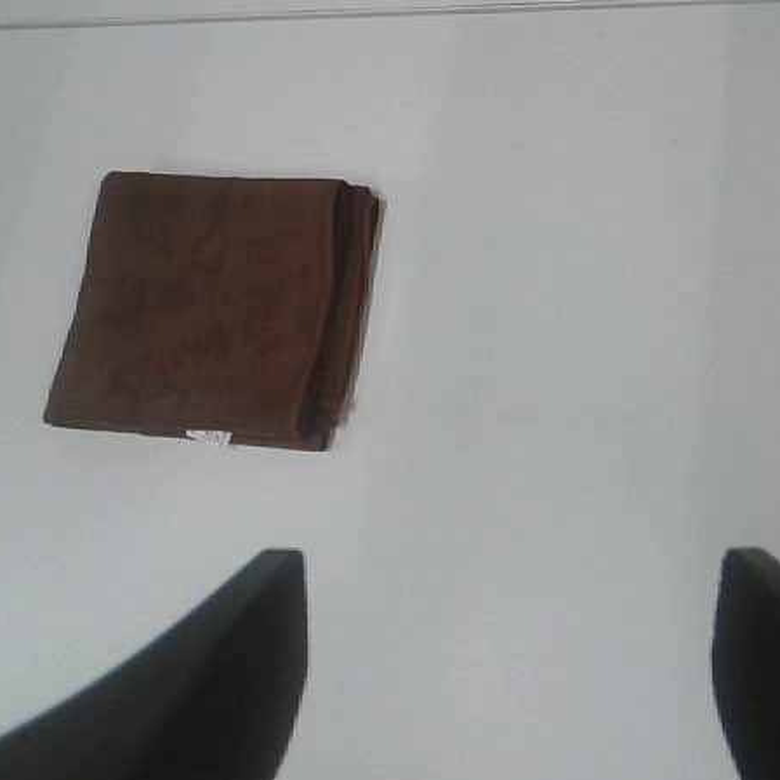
Q: For alignment with the towel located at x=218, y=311, what lateral step should the arm take (inches)? A rough figure will do.
A: Close to 6 inches left.
Q: How far ahead of your fingertips is the towel, counting only the way the gripper faces (inches)? A rough figure will do.
A: The towel is 14 inches ahead.
